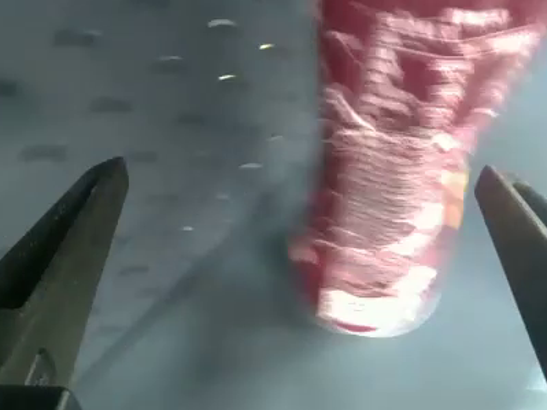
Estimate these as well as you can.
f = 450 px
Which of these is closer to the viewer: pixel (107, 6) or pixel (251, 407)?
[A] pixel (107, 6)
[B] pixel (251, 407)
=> A
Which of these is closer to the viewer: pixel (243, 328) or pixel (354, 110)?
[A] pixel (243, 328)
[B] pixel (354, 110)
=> B
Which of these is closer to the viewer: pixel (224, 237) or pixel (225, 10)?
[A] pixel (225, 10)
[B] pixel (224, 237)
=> A
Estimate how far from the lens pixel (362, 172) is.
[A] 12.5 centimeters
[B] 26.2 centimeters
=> A
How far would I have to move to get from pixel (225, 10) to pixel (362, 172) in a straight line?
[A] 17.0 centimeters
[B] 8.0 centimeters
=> B
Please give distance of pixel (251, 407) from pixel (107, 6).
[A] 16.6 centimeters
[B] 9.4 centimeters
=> A
